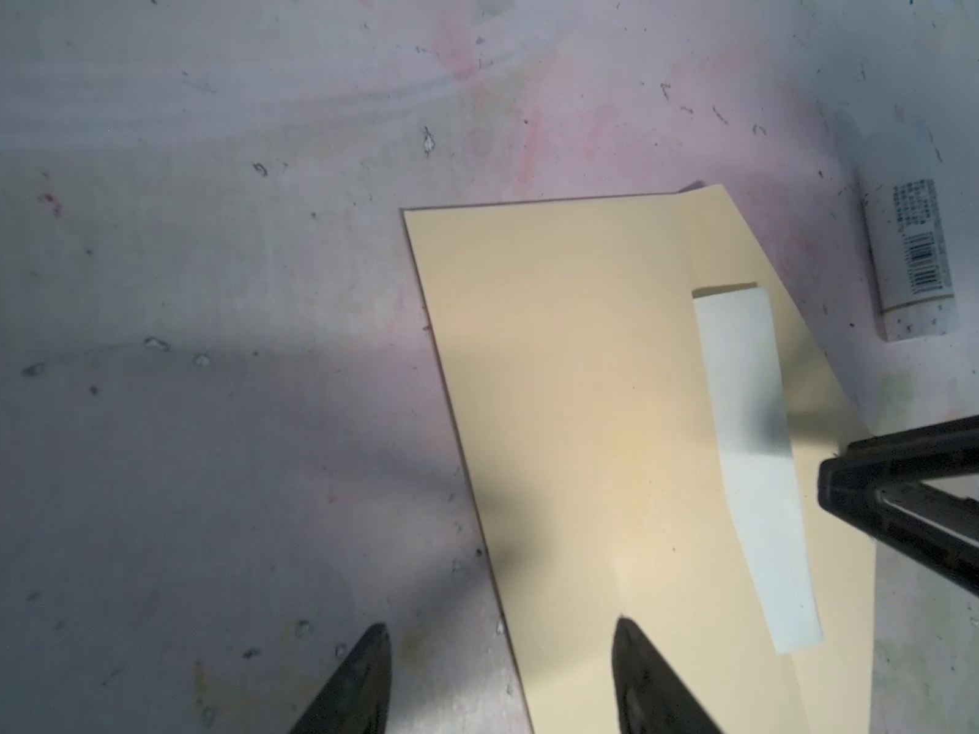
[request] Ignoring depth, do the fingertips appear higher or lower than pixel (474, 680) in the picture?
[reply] Higher
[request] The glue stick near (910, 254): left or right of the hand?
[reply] Right
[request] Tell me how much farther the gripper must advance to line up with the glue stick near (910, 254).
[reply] 14.1cm
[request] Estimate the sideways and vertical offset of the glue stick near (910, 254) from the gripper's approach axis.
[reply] Right 19.9cm, up 5.8cm
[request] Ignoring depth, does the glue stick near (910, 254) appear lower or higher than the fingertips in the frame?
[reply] Higher
